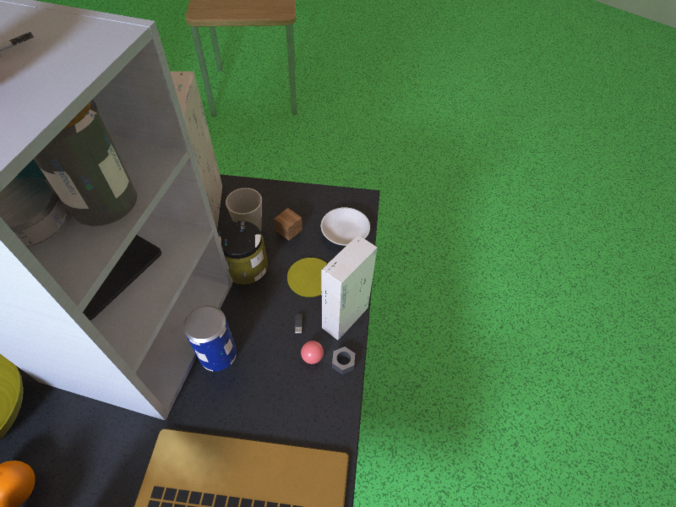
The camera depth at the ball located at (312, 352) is 79 centimeters.
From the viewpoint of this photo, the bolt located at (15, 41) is 45 centimeters away.
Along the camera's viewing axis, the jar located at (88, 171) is 48 centimeters out.
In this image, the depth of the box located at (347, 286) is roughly 72 centimeters.
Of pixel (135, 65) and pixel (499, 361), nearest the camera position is pixel (135, 65).
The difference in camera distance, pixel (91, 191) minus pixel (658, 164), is -156 centimeters.
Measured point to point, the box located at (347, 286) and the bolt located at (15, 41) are 50 centimeters apart.
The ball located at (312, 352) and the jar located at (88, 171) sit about 46 centimeters from each other.
